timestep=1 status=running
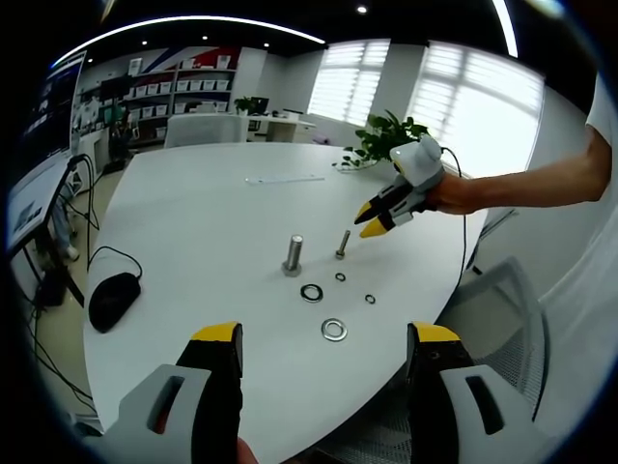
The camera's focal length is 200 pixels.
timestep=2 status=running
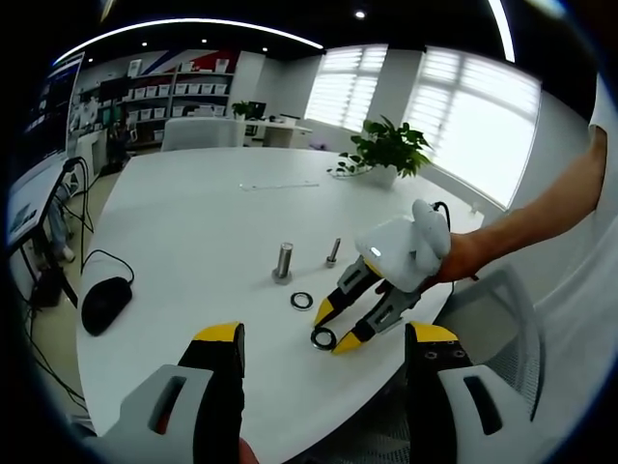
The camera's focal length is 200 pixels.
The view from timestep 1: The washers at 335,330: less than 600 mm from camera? yes
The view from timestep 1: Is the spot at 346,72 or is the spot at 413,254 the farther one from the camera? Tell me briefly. The spot at 346,72, I'd say.
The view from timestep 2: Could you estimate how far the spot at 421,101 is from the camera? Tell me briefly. Close to 2089 mm.
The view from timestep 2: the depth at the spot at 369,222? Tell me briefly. Roughly 604 mm from the viewpoint.
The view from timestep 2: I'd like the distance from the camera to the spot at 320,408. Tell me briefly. Approximately 173 mm.
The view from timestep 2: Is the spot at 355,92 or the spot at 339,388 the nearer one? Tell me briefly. Should be the spot at 339,388.
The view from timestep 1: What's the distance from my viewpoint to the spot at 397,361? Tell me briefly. Close to 238 mm.
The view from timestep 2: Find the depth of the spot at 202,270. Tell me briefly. 294 mm, roughly.
